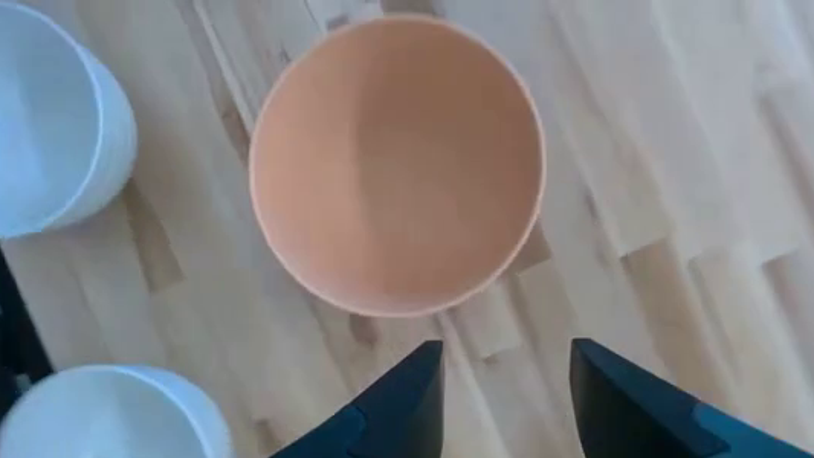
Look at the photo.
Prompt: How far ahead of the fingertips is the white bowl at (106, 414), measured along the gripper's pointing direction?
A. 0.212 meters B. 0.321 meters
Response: A

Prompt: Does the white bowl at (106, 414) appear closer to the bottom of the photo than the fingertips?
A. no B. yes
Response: B

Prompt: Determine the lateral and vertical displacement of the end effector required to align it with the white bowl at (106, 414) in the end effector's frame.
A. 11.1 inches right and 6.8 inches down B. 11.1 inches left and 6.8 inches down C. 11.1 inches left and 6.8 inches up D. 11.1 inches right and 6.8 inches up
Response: B

